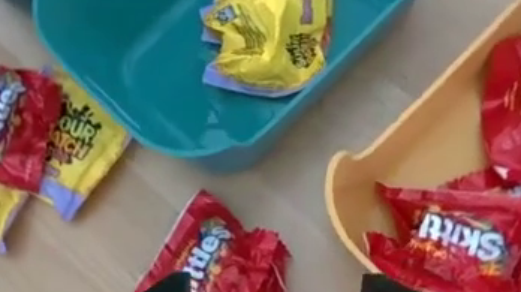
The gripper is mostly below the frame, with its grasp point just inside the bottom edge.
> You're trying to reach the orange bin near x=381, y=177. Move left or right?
right
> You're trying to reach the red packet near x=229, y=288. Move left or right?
left
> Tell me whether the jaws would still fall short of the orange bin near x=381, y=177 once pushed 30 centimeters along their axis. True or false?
false
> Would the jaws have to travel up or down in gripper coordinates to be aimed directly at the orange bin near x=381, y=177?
down
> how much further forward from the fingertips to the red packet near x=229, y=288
12.3 centimeters
